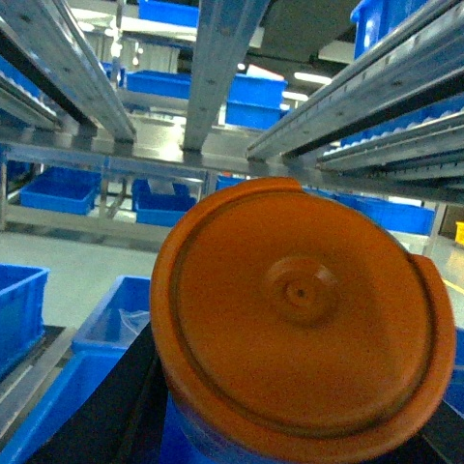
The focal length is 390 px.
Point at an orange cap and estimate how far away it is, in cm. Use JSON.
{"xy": [305, 333], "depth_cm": 6.3}
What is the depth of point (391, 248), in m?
0.065
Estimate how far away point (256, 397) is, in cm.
6.0
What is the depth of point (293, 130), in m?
0.560
